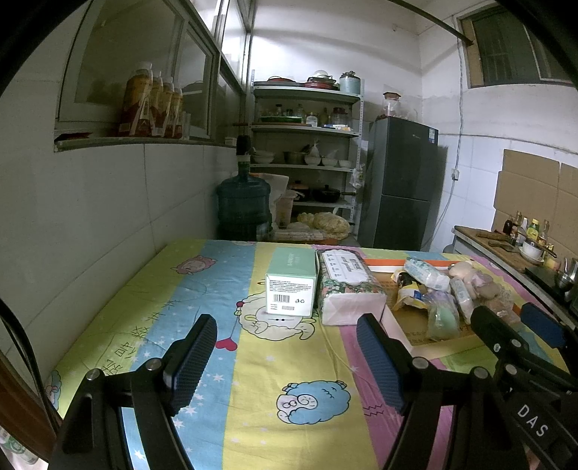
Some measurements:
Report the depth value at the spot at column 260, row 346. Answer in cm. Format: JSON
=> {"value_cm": 24.8}
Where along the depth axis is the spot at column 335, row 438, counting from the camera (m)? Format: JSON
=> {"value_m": 0.138}
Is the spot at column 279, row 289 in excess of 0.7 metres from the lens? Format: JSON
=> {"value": false}
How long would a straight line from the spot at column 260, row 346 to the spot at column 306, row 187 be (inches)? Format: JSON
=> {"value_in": 78.1}
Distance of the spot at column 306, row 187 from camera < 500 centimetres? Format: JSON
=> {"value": true}
